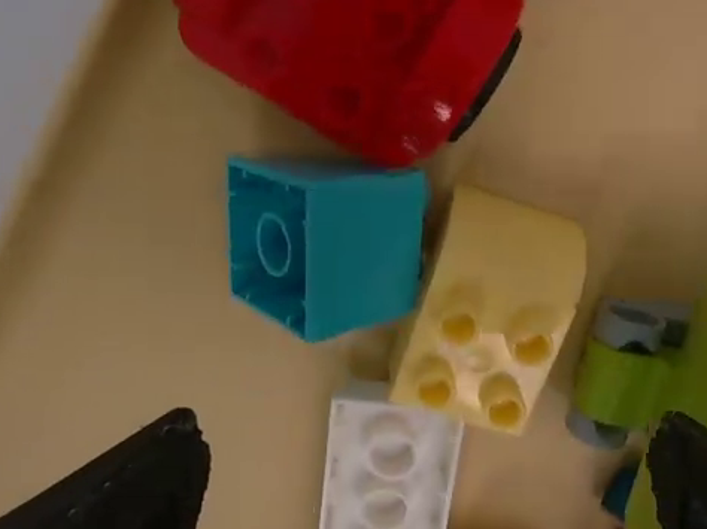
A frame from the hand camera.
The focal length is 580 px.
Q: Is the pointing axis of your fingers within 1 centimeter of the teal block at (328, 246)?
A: No.
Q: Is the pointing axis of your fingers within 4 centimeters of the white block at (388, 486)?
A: No.
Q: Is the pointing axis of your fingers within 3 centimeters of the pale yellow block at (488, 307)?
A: Yes.
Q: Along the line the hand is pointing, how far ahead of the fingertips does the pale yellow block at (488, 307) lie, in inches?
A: 1.4 inches.
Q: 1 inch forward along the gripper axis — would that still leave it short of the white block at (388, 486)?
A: Yes.
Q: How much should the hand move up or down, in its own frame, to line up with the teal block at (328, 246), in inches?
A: Up: 0.8 inches.
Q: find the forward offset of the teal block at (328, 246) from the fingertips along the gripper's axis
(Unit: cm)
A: 2.8 centimeters.
